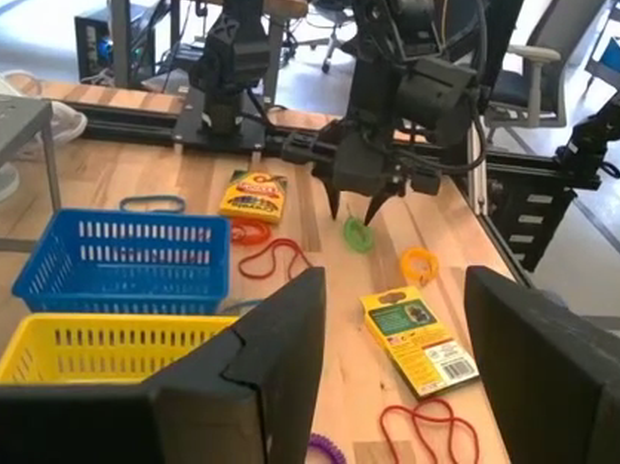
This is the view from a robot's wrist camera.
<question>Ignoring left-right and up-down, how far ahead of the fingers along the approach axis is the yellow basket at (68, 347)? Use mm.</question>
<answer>Approximately 188 mm.</answer>
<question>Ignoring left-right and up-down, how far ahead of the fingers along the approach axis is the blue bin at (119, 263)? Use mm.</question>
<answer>Approximately 313 mm.</answer>
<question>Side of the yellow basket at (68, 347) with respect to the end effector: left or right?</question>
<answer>Left.</answer>
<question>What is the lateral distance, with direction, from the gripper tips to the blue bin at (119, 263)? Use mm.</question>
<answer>Left: 240 mm.</answer>
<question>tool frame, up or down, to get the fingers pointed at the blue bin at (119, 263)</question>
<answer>Down.</answer>
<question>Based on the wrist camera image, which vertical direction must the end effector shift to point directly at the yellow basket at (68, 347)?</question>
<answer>Down.</answer>
